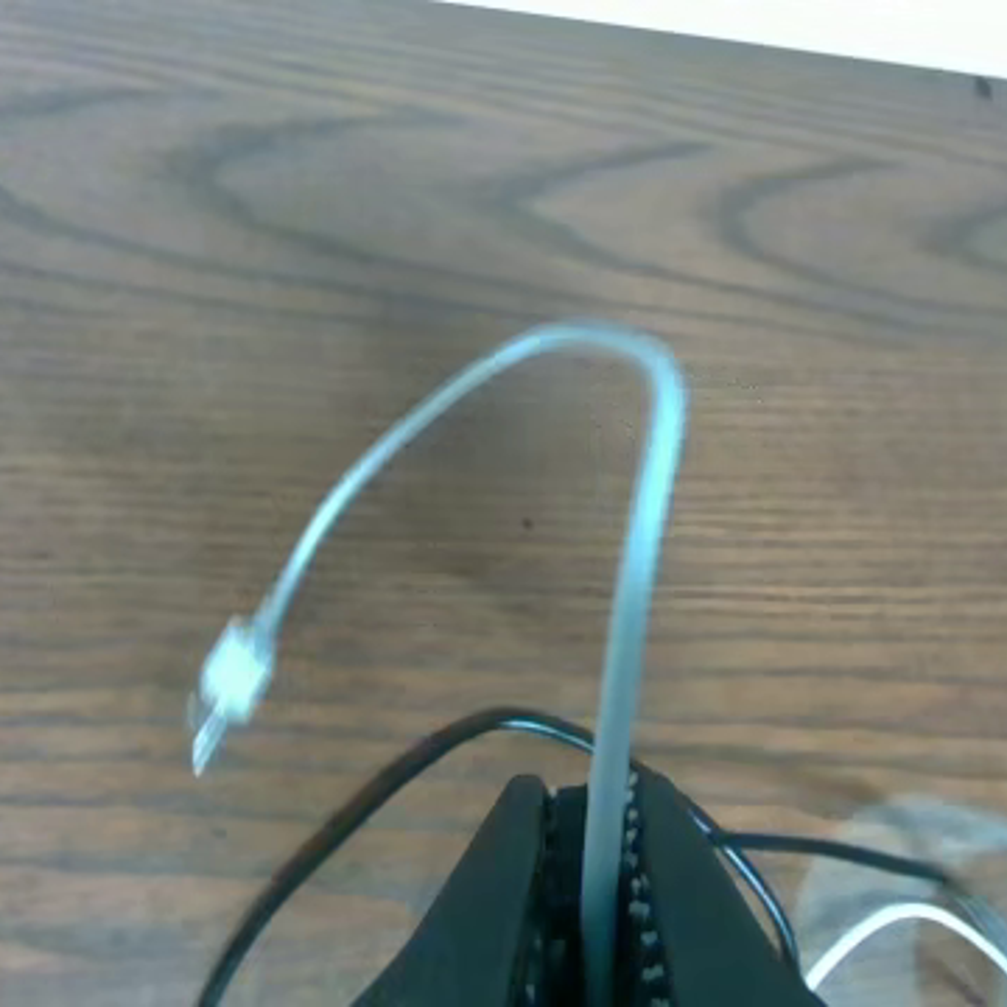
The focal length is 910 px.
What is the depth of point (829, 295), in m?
0.371
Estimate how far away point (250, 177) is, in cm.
32.5
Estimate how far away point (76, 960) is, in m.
0.229
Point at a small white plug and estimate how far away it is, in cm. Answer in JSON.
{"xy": [239, 661], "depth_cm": 26.5}
